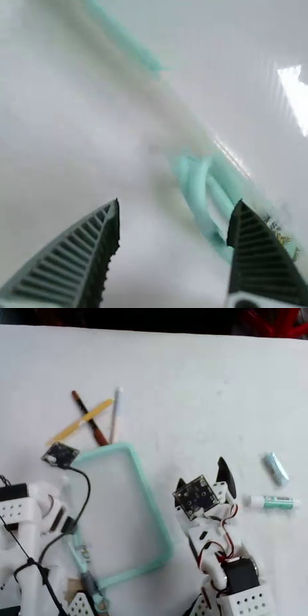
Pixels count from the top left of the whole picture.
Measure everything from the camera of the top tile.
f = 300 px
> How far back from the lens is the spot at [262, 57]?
It's 131mm away.
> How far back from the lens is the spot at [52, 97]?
Estimated at 131mm.
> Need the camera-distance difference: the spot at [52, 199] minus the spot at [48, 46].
The spot at [52, 199] is 22mm farther back.
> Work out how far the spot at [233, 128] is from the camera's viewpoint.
141mm or so.
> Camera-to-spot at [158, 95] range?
It's roughly 133mm from the lens.
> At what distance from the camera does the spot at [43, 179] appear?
The camera is 143mm from the spot at [43, 179].
